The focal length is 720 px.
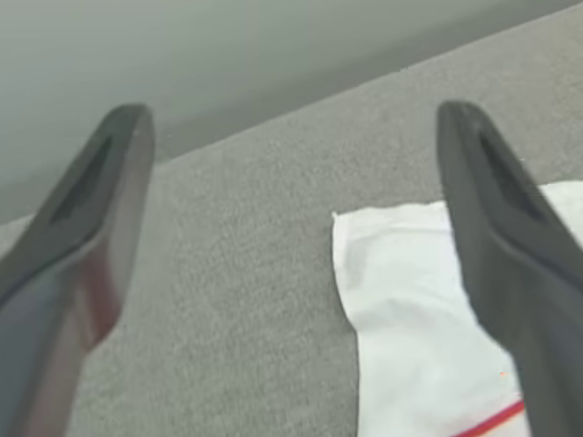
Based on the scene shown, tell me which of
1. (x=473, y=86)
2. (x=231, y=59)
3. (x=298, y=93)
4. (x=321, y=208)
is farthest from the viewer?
(x=298, y=93)

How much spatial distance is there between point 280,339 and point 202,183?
10.0cm

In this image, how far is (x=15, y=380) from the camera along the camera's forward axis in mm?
71

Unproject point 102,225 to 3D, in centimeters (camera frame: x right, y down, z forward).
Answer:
(-2.2, 0.1, 8.5)

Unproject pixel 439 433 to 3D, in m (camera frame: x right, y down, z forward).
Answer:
(0.054, 0.077, 0.283)

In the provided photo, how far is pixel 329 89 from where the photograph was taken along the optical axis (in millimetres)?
666

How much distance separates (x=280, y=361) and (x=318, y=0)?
358 mm

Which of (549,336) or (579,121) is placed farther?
(579,121)

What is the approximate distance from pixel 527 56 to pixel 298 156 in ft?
0.49

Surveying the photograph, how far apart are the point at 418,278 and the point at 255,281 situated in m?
0.07

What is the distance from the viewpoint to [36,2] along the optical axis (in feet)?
1.60

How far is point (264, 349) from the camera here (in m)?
0.31

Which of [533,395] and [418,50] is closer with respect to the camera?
[533,395]

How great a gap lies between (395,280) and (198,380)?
0.298 feet

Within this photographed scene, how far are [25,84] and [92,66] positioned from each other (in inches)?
2.09

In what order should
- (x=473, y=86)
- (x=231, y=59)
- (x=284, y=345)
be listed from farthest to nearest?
(x=231, y=59) > (x=473, y=86) > (x=284, y=345)

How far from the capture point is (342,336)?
0.31 metres

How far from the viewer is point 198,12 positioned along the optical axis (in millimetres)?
543

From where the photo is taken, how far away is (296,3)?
57.2 cm

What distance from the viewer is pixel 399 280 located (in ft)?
1.01

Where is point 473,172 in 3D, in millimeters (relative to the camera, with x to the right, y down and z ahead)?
(23, -6, 91)

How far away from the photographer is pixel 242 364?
312 millimetres

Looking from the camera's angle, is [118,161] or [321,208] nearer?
[118,161]
